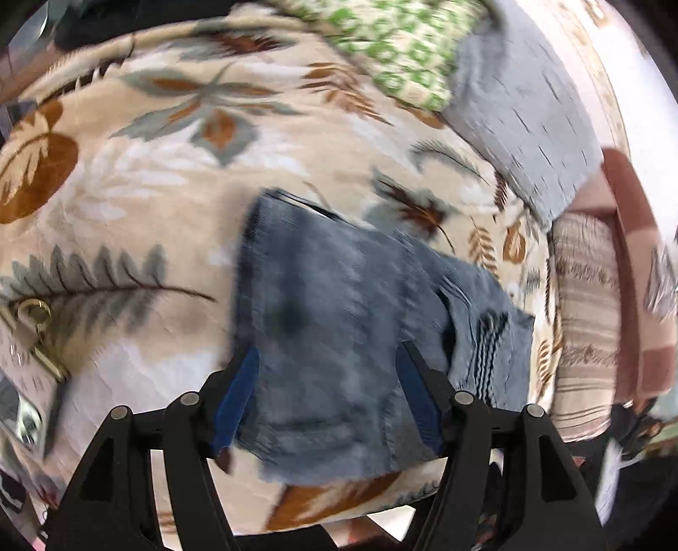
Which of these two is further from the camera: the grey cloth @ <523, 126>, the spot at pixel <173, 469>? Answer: The grey cloth @ <523, 126>
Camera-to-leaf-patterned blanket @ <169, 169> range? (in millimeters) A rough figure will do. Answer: 155 millimetres
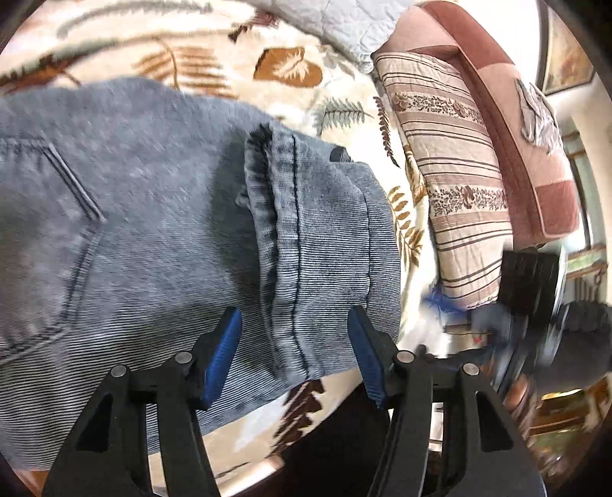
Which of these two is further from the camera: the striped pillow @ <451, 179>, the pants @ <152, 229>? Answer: The striped pillow
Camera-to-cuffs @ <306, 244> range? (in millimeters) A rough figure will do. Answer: 127 millimetres
